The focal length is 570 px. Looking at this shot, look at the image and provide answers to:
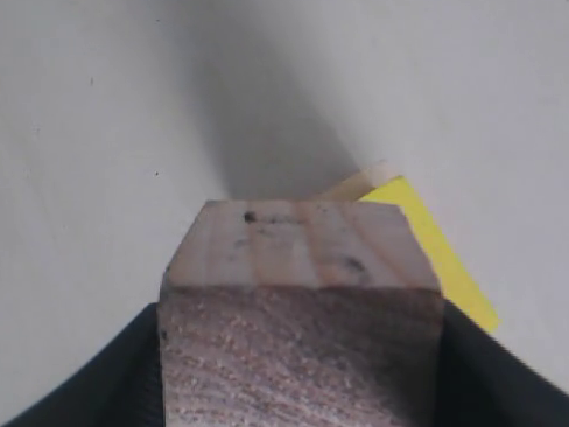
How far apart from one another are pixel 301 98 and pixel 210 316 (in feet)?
0.868

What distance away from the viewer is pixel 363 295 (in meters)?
0.093

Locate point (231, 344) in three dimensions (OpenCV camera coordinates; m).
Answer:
(-0.009, 0.021, 0.094)

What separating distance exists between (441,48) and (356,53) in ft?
0.167

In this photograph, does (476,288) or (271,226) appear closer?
(271,226)

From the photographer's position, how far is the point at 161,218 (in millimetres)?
343

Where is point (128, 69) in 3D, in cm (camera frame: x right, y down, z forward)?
(-9.5, -8.8, 34.9)

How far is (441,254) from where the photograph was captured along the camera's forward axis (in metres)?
0.200

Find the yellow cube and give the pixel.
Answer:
[437,252]

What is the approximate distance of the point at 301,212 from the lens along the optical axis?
0.130m

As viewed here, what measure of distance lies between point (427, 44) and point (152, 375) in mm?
297

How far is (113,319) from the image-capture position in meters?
0.341

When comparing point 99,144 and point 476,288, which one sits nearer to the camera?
point 476,288

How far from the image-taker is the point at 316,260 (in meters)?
0.103

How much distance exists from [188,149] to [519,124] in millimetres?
197

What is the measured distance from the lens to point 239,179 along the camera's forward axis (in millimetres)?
342

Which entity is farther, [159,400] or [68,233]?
[68,233]

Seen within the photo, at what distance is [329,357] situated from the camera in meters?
0.095
